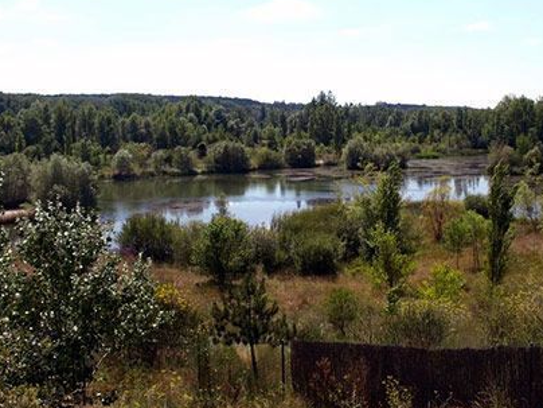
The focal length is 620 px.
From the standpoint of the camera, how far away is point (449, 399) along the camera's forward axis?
9.57 metres

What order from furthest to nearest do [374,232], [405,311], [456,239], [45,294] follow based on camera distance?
1. [456,239]
2. [374,232]
3. [405,311]
4. [45,294]

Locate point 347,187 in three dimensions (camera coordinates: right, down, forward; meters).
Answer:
(7.83, -1.66, 63.87)

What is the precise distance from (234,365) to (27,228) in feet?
20.5

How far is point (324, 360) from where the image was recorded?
434 inches

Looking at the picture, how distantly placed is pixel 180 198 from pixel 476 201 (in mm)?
29609

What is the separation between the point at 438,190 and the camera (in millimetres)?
39530

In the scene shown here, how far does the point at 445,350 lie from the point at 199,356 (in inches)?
185

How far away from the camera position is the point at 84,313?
6.96 metres

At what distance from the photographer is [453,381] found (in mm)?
10135

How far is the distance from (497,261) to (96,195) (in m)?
38.5

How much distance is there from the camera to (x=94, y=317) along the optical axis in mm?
7028

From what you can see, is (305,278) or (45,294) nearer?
(45,294)

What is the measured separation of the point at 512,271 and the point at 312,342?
1892 centimetres

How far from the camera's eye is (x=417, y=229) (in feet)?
113

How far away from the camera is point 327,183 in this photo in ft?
232

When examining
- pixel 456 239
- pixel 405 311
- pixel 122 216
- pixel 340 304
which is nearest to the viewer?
pixel 405 311

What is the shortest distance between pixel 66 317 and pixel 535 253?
29.4 meters

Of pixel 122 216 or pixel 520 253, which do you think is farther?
pixel 122 216

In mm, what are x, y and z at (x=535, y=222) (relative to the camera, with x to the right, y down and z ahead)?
(16595, 1199, 38406)

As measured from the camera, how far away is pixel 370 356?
10.8 metres

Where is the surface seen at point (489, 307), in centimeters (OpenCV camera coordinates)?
(531, 252, 1501)
